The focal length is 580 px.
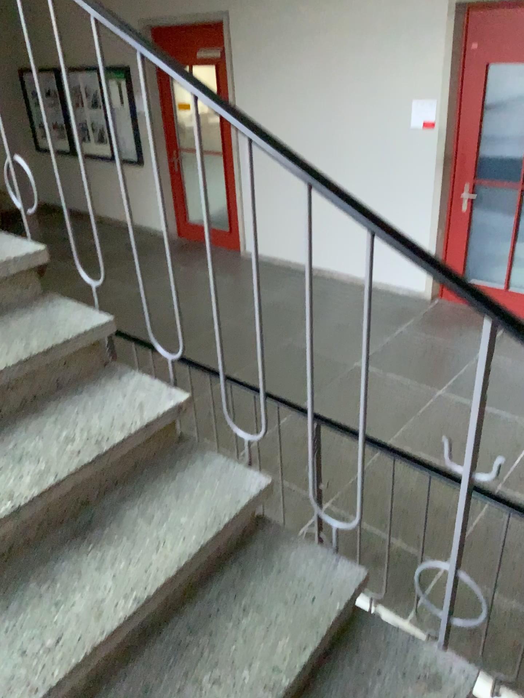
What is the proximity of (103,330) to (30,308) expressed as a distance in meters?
0.28

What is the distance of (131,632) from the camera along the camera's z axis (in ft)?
4.09

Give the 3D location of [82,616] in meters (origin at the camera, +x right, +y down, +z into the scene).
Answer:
(-0.37, 0.57, 1.21)

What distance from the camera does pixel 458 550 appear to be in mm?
1854

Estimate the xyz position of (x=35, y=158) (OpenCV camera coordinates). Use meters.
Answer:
(-0.69, -0.56, 1.79)

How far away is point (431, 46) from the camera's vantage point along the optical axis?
453 centimetres

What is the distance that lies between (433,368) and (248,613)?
3.39m

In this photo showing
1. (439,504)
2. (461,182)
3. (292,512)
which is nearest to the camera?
(292,512)

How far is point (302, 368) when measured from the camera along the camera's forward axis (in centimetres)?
134

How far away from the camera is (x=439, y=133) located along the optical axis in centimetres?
470

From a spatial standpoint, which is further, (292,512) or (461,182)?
(461,182)

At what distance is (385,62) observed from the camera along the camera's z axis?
478 centimetres

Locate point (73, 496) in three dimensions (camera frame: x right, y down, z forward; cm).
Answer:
(-46, 38, 143)

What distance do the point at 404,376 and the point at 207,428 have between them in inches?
66.9

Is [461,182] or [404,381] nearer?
[404,381]

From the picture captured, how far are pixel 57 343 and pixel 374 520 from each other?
206 centimetres

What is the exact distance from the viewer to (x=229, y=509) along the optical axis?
1.48 m

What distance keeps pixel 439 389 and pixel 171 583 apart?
3.21 m

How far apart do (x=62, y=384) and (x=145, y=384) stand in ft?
0.77

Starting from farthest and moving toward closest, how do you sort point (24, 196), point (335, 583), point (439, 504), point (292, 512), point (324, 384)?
point (324, 384), point (439, 504), point (292, 512), point (24, 196), point (335, 583)

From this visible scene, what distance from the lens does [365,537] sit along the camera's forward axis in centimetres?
288

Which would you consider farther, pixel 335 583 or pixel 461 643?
pixel 461 643

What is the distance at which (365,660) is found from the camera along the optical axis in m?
1.41
